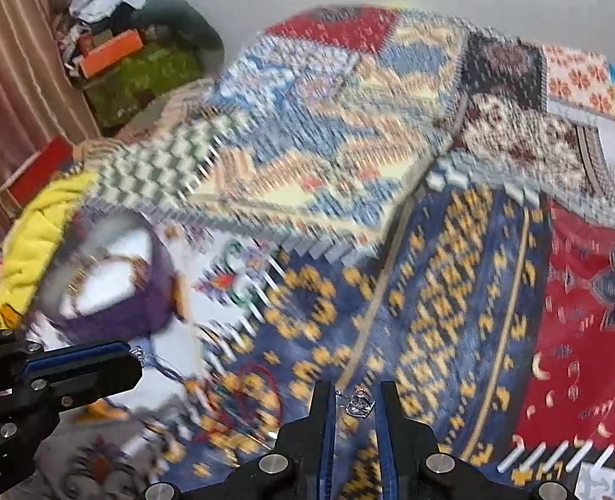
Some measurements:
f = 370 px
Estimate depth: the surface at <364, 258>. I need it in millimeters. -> About 200 mm.
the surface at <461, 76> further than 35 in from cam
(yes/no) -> no
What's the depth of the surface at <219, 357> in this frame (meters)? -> The depth is 0.189 m.
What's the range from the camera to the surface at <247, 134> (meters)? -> It's about 0.307 m away.
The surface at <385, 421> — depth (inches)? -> I'd estimate 3.5 in.
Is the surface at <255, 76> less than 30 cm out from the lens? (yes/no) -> no
